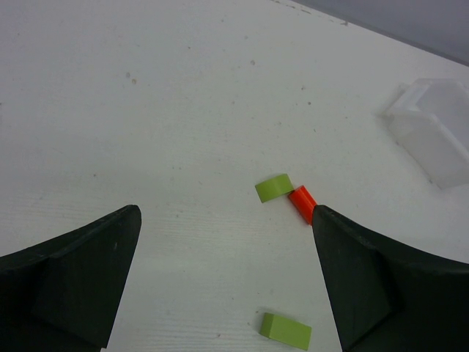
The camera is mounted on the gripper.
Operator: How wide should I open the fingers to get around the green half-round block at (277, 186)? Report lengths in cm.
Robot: 2.5 cm
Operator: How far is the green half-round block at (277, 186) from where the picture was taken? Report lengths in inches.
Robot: 14.6 in
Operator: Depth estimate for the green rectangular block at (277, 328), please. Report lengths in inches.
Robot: 12.2 in
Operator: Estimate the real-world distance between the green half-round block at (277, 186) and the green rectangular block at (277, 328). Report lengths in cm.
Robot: 16.5 cm
